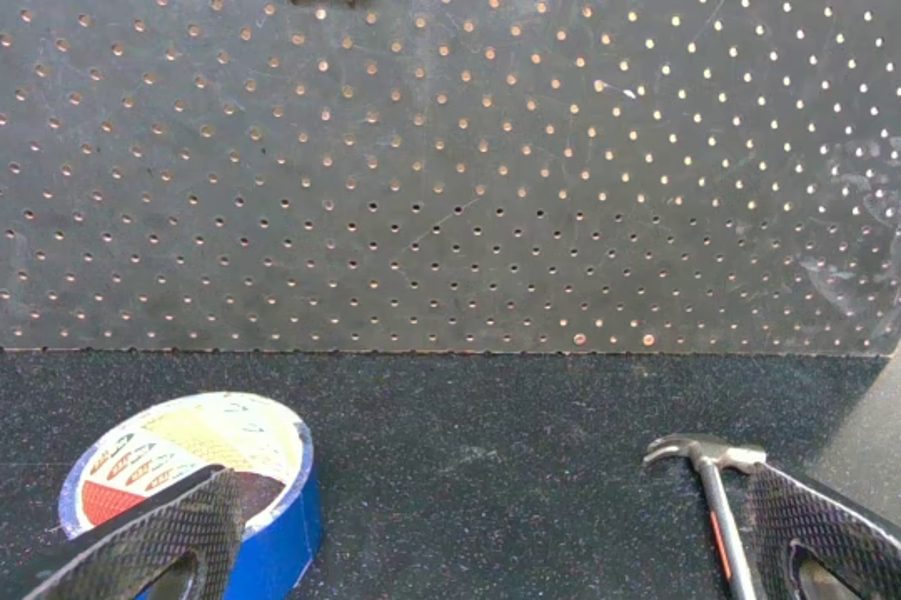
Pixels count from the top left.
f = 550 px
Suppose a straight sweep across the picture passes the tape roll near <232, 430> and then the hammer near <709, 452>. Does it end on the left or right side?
right
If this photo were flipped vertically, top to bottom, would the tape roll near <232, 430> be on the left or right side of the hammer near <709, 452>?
left
